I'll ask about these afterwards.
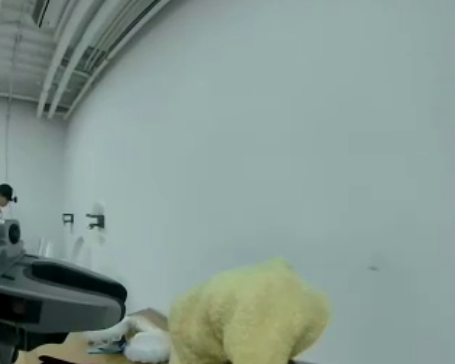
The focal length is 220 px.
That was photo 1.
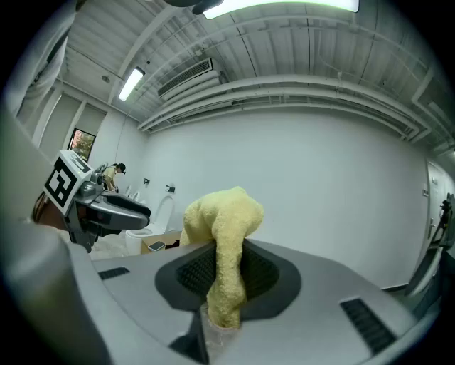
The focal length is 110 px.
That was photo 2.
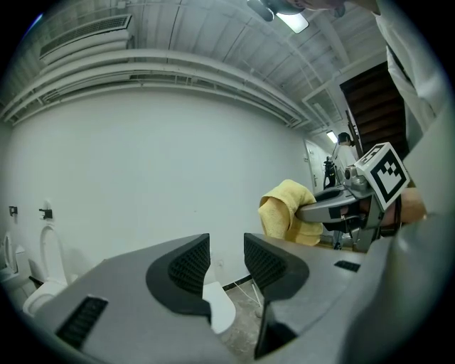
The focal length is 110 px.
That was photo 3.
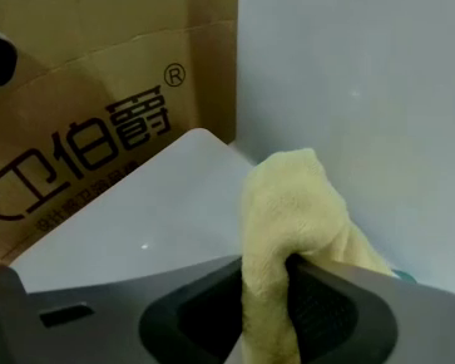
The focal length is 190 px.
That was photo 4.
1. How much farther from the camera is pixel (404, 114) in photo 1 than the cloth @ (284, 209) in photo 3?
0.306 meters.
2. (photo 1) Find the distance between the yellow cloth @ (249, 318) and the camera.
Roughly 0.080 meters.
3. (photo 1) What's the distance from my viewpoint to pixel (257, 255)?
Roughly 0.654 meters.
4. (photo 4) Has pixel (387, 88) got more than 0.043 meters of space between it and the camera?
Yes.
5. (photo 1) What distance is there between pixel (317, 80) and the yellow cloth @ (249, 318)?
Roughly 0.721 meters.
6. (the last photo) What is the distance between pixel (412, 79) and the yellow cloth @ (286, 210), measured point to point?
Roughly 0.101 meters.
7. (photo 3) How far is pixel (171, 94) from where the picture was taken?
Roughly 1.089 meters.
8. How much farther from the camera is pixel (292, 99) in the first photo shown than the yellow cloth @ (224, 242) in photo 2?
0.599 meters.
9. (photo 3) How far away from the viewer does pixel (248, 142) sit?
Roughly 1.511 meters.
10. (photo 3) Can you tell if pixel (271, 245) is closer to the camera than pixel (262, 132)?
Yes.
